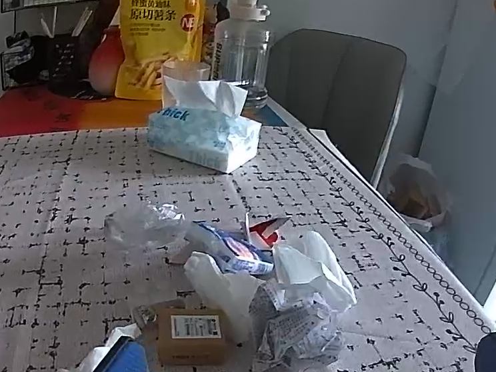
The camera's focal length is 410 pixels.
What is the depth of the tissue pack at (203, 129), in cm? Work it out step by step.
True span ≈ 7.6 cm
Endpoints: (195, 163), (209, 109)
Apparent span = √((209 - 195)² + (163 - 109)²) = 56 px
Distance = focal length × true span / apparent span = 410 × 7.6 / 56 = 55.6 cm
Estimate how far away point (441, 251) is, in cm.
133.1
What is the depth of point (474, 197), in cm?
131.9
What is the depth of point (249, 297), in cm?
28.3
